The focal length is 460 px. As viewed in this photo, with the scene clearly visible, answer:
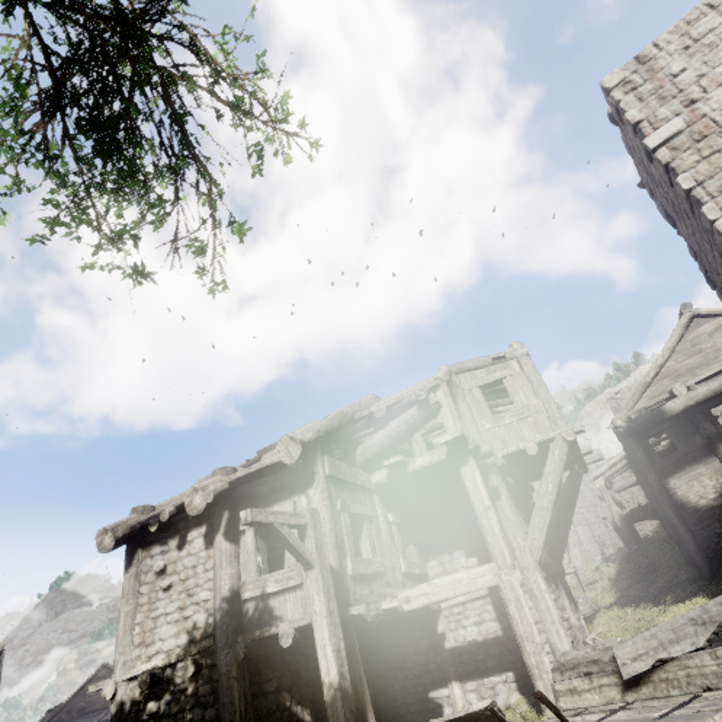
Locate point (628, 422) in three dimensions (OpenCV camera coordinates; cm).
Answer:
(968, 227, 1632)

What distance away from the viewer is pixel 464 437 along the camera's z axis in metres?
10.2

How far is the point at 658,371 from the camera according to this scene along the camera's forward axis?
18.2 m

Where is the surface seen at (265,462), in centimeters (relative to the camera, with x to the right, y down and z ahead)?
(-184, 202, 900)

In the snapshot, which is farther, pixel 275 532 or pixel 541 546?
pixel 541 546

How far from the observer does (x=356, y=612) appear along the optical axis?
25.3 ft

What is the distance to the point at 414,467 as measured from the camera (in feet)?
35.2

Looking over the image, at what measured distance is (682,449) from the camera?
55.0ft

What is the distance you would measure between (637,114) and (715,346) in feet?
39.0

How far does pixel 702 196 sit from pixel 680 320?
11.5 meters

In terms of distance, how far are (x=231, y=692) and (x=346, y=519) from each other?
3483mm

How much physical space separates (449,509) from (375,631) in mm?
3720

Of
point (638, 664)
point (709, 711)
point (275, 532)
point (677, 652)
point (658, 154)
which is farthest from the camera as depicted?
point (658, 154)

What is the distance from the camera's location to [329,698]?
6118 mm

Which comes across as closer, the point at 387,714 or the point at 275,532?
the point at 275,532

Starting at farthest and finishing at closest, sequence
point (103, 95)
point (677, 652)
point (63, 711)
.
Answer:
point (63, 711)
point (677, 652)
point (103, 95)

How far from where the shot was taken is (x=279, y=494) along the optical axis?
30.9 feet

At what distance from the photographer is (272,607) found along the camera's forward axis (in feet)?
27.6

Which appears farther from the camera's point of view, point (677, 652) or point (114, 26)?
point (677, 652)

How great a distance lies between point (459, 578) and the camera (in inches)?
366

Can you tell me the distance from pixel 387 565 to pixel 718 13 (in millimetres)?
13260

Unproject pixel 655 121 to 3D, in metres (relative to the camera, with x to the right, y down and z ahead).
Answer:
(6.14, -4.93, 9.68)

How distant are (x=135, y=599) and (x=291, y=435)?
5.07 meters
